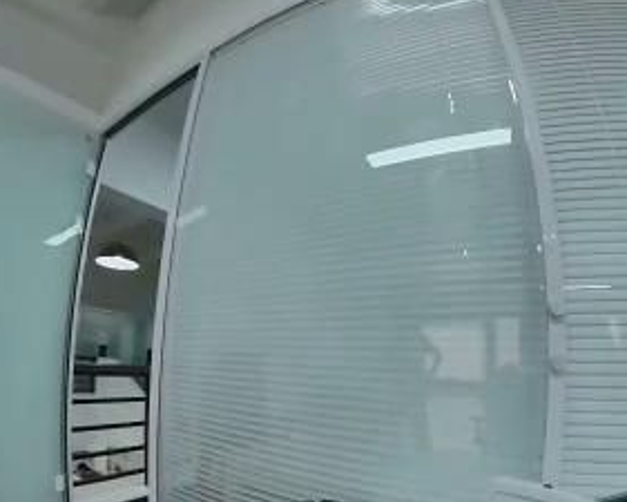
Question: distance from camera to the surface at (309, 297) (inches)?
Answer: 31.7 inches

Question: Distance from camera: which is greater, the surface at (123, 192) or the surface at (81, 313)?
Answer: the surface at (123, 192)

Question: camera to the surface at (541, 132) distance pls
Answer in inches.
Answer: 25.4 inches

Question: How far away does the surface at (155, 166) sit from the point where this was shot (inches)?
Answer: 76.1 inches

